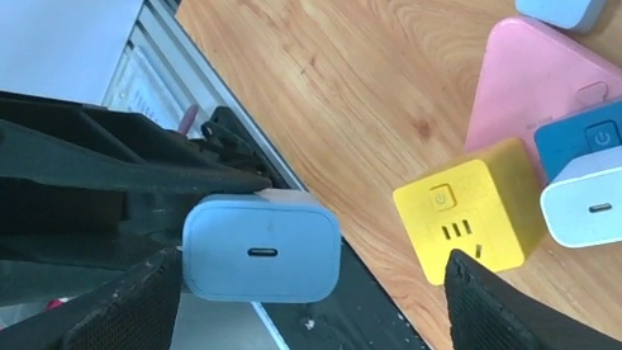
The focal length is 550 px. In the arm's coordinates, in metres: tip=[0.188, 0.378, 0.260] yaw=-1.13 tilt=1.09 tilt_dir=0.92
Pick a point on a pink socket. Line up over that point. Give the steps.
Pink socket: pixel (530, 81)
Where the gripper would land: (314, 258)
Offset right in the image ≈ -0.016 m, after correcting for the viewing angle (in raw pixels, the point is right of the landing spot)
Offset up in the image ≈ 0.086 m
Image right, in the arm's axes = (cos(yaw), sin(yaw)) = (cos(-1.13), sin(-1.13)) = (0.427, -0.904)
Image up, in the arm's axes = (-sin(yaw), cos(yaw)) = (0.904, 0.427)
Move = offset right × image right + offset up × image up = -0.016 × (0.427, -0.904) + 0.086 × (0.904, 0.427) = (0.071, 0.051) m
Goal = tip + move = (0.188, 0.378) + (0.071, 0.051) = (0.259, 0.429) m
Distance to move = √(0.071² + 0.051²) = 0.087 m
Lined up to begin with (within 0.02 m)? 0.087 ≥ 0.02, so no
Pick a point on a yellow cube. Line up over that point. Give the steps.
Yellow cube: pixel (468, 209)
Where the gripper would land: (314, 258)
Offset right in the image ≈ -0.030 m, after correcting for the viewing angle (in raw pixels, the point is right of the landing spot)
Offset up in the image ≈ 0.013 m
Image right, in the arm's axes = (cos(yaw), sin(yaw)) = (cos(-1.13), sin(-1.13)) = (0.427, -0.904)
Image up, in the arm's axes = (-sin(yaw), cos(yaw)) = (0.904, 0.427)
Move = offset right × image right + offset up × image up = -0.030 × (0.427, -0.904) + 0.013 × (0.904, 0.427) = (-0.001, 0.033) m
Goal = tip + move = (0.188, 0.378) + (-0.001, 0.033) = (0.187, 0.411) m
Distance to move = √((-0.001)² + 0.033²) = 0.033 m
Lined up to begin with (within 0.02 m)? 0.033 ≥ 0.02, so no
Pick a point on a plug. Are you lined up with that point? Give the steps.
Plug: pixel (262, 249)
Where the gripper would land: (314, 258)
Offset right in the image ≈ -0.011 m
Offset up in the image ≈ 0.002 m
Image right, in the arm's axes = (cos(yaw), sin(yaw)) = (cos(-1.13), sin(-1.13)) = (0.427, -0.904)
Image up, in the arm's axes = (-sin(yaw), cos(yaw)) = (0.904, 0.427)
Move = offset right × image right + offset up × image up = -0.011 × (0.427, -0.904) + 0.002 × (0.904, 0.427) = (-0.003, 0.011) m
Goal = tip + move = (0.188, 0.378) + (-0.003, 0.011) = (0.185, 0.389) m
Distance to move = √((-0.003)² + 0.011²) = 0.011 m
Lined up (within 0.02 m)? 0.011 < 0.02, so yes
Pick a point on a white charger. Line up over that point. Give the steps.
White charger: pixel (607, 194)
Where the gripper would land: (314, 258)
Offset right in the image ≈ 0.047 m
Offset up in the image ≈ 0.019 m
Image right, in the arm's axes = (cos(yaw), sin(yaw)) = (cos(-1.13), sin(-1.13)) = (0.427, -0.904)
Image up, in the arm's axes = (-sin(yaw), cos(yaw)) = (0.904, 0.427)
Move = offset right × image right + offset up × image up = 0.047 × (0.427, -0.904) + 0.019 × (0.904, 0.427) = (0.037, -0.034) m
Goal = tip + move = (0.188, 0.378) + (0.037, -0.034) = (0.225, 0.344) m
Distance to move = √(0.037² + (-0.034)²) = 0.050 m
Lined up to begin with (within 0.02 m)? 0.050 ≥ 0.02, so no
